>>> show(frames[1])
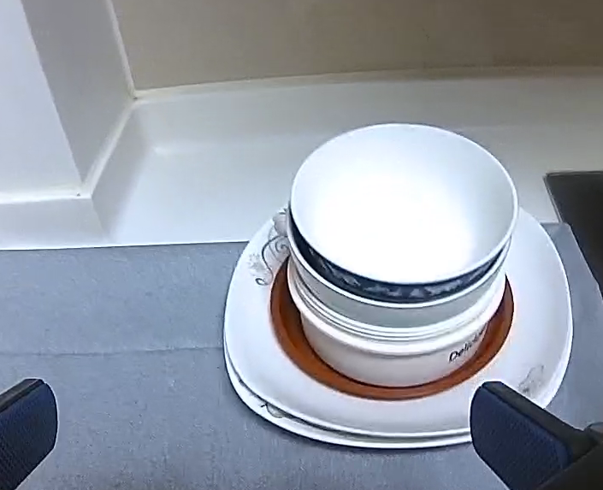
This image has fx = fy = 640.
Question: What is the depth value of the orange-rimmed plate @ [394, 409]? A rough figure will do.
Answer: 35 centimetres

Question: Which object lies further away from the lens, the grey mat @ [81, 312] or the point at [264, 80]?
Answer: the point at [264, 80]

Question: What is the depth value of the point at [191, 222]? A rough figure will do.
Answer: 52 centimetres

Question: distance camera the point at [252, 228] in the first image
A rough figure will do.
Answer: 51 centimetres

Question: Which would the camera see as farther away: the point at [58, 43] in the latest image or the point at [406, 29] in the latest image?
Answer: the point at [406, 29] in the latest image

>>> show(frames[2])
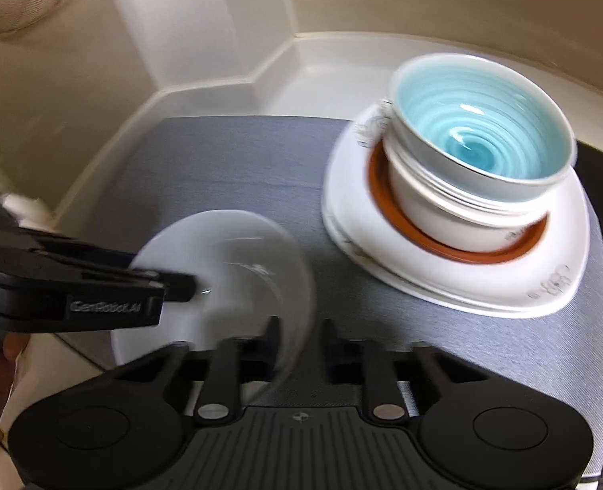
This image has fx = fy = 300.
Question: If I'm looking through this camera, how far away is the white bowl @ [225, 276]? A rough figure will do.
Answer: 16 centimetres

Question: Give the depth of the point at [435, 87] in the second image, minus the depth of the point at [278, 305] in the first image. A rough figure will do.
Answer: -24 centimetres

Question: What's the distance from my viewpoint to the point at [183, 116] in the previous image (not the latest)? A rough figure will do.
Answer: 60 centimetres

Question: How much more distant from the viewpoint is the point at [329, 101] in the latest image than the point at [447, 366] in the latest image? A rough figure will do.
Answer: 22 centimetres

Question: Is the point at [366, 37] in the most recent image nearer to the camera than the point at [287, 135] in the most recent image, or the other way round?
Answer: the point at [287, 135] in the most recent image

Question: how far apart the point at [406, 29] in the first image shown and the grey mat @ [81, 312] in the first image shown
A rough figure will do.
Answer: 37 centimetres

